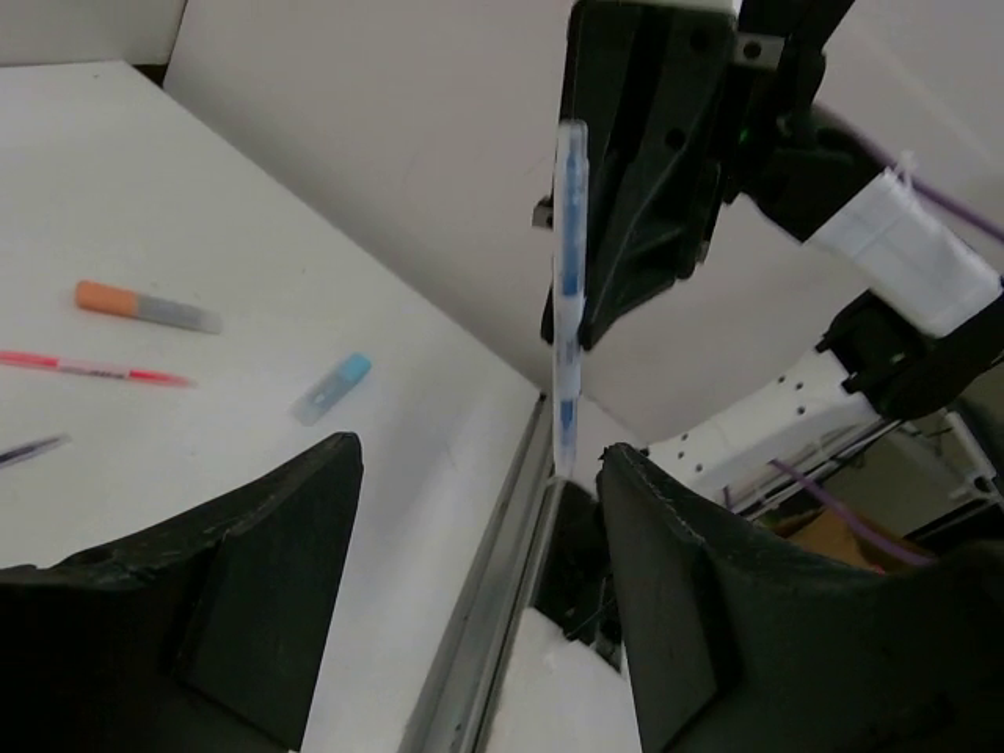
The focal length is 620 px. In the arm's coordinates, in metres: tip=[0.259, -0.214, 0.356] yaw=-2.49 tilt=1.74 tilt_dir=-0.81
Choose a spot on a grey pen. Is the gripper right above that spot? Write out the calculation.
Grey pen: at (19, 454)
Going straight down, the gripper lands: below the image
Error right in the image ~ -0.162 m
Error up in the image ~ 0.183 m
Image right, in the arm's axes = (cos(yaw), sin(yaw)) = (cos(-2.49), sin(-2.49)) = (-0.795, -0.606)
Image up, in the arm's axes = (-sin(yaw), cos(yaw)) = (0.606, -0.795)
Move = error right * image right + error up * image up = -0.162 * (-0.795, -0.606) + 0.183 * (0.606, -0.795) = (0.240, -0.047) m
New position = tip + move = (0.259, -0.214) + (0.240, -0.047) = (0.499, -0.261) m
Length of the move = sqrt(0.240**2 + (-0.047)**2) = 0.245 m
Lined up (within 0.02 m)? 0.245 >= 0.02, so no
